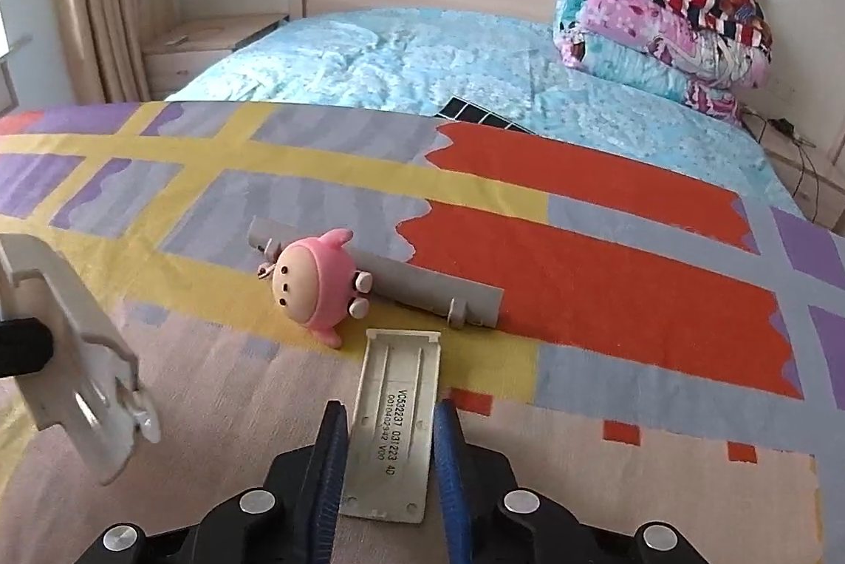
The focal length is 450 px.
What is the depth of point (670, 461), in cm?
10.4
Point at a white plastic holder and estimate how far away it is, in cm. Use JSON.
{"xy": [97, 422], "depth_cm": 8.0}
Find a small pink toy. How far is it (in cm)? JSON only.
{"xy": [318, 285], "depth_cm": 11.7}
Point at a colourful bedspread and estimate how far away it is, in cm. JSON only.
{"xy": [696, 358], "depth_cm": 12.4}
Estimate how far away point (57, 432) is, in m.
0.105
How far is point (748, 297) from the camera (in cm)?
14.1
